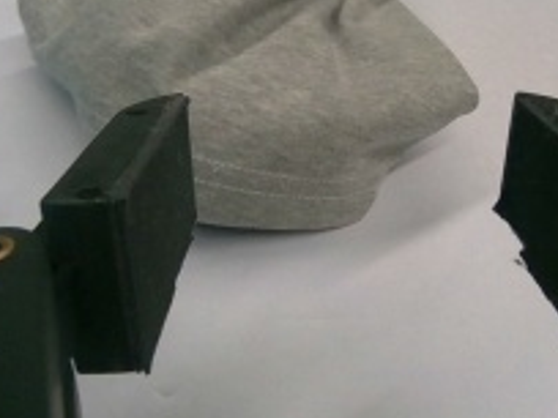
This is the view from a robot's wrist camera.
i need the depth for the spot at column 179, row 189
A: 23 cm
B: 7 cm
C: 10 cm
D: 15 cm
C: 10 cm
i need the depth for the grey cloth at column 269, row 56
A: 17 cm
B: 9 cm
A: 17 cm
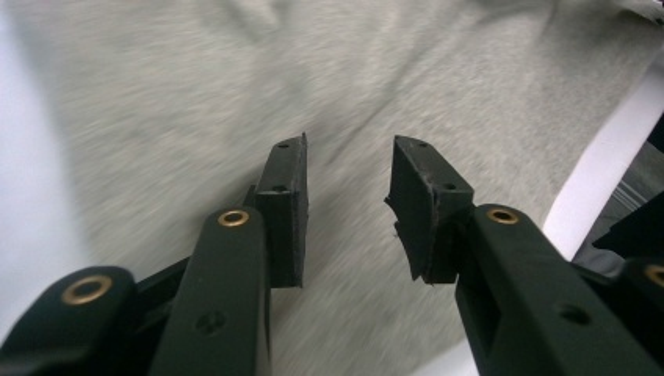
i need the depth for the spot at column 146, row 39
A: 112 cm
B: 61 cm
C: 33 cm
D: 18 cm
D: 18 cm
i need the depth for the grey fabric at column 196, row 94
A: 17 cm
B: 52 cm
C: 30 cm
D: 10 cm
A: 17 cm
